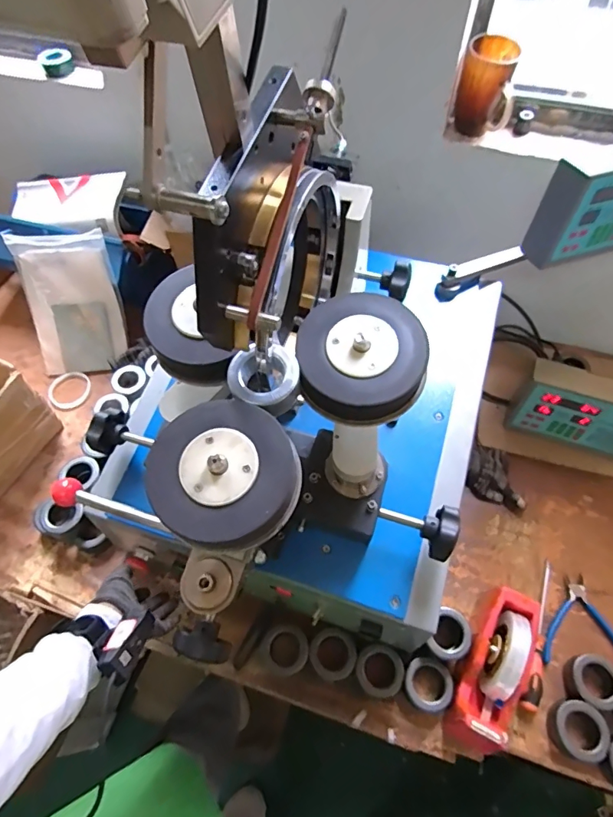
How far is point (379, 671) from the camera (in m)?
0.662
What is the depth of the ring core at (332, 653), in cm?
69.7
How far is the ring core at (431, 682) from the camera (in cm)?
67.0
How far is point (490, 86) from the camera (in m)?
0.721
